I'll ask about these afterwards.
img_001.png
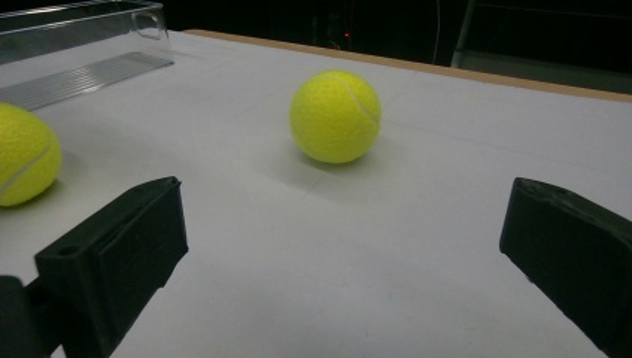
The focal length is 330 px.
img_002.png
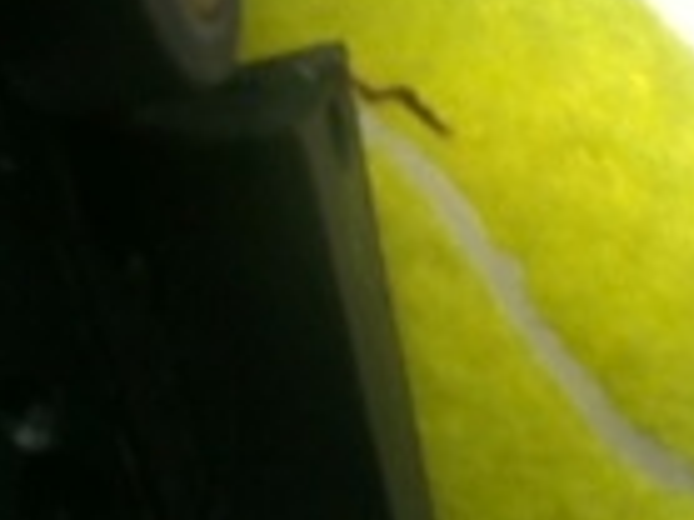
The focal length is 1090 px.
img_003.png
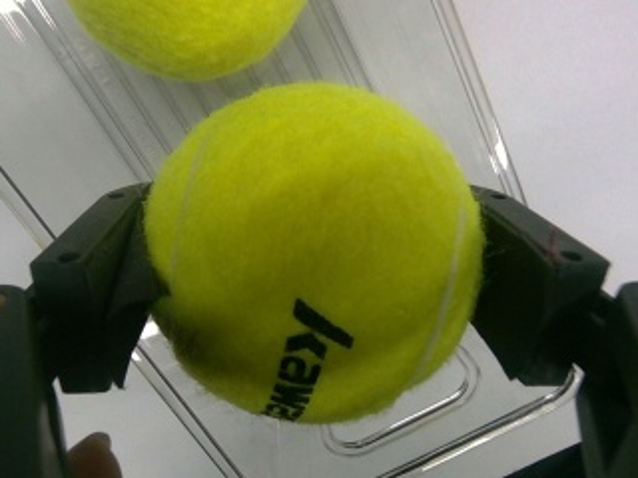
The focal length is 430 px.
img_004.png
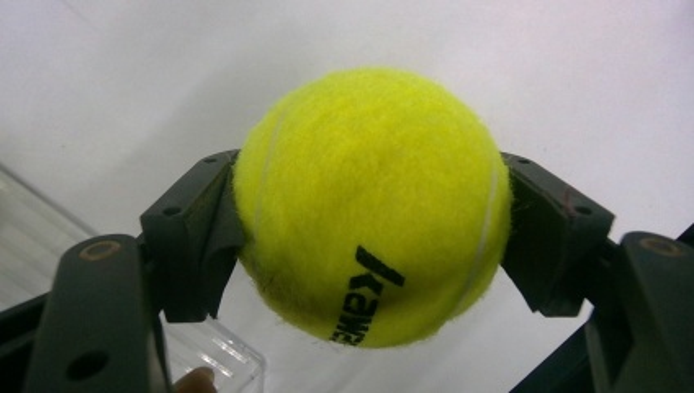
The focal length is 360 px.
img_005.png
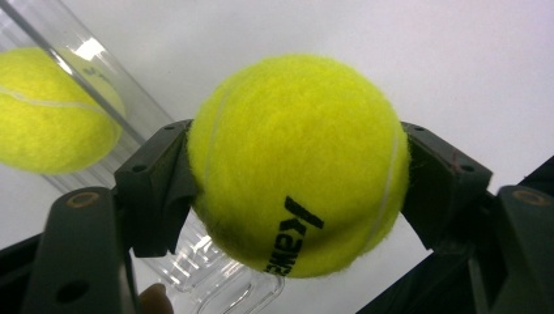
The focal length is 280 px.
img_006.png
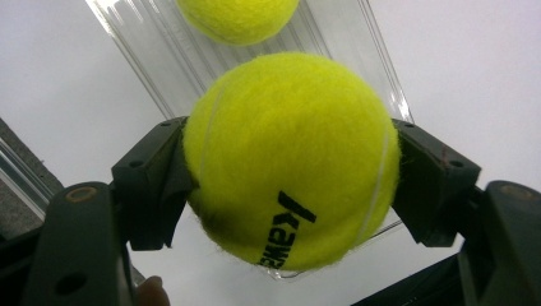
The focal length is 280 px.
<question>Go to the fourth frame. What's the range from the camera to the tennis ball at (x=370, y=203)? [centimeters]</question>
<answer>5.8</answer>
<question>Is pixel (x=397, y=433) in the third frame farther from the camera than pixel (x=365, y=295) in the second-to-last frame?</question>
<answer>No</answer>
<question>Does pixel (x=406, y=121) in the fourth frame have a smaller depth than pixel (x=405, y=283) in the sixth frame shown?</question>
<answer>Yes</answer>
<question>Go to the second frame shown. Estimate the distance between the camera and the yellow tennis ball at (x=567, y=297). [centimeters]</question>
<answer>6.4</answer>
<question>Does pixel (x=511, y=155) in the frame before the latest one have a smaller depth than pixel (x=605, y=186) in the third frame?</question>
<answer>No</answer>
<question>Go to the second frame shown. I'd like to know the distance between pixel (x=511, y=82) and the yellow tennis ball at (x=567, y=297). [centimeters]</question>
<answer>1.3</answer>
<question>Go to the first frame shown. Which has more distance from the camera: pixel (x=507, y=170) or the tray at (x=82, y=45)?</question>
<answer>tray at (x=82, y=45)</answer>
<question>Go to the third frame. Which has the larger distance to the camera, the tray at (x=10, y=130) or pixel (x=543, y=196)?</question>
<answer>pixel (x=543, y=196)</answer>
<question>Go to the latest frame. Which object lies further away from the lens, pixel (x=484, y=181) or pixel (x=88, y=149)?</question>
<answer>pixel (x=484, y=181)</answer>
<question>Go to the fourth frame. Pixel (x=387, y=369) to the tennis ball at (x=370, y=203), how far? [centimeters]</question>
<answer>16.1</answer>
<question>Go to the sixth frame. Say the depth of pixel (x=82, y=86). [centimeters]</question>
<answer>18.3</answer>
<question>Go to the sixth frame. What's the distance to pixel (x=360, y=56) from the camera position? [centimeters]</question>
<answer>19.1</answer>
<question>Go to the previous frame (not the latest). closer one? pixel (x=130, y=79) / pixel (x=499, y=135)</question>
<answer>pixel (x=130, y=79)</answer>
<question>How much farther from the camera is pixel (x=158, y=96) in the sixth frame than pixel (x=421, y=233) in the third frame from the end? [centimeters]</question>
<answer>13.0</answer>
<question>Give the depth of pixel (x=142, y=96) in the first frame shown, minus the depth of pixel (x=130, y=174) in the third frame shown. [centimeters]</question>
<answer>19.5</answer>
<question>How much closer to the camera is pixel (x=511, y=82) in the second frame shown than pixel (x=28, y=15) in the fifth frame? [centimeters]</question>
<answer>10.9</answer>
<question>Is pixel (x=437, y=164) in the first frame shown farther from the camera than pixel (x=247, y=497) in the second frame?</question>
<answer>Yes</answer>
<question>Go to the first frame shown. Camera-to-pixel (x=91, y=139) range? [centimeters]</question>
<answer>27.7</answer>
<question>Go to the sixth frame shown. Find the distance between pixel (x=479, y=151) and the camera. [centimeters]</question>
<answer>21.9</answer>
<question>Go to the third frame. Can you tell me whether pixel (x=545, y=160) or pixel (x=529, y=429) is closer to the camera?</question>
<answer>pixel (x=545, y=160)</answer>
